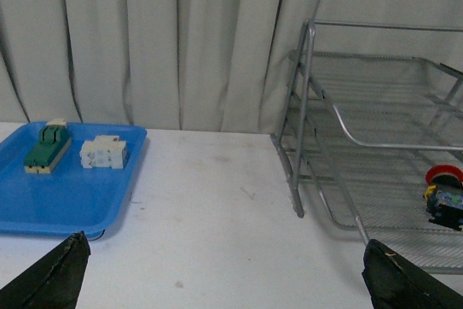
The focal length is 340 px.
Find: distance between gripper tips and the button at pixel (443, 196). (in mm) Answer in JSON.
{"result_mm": 381}

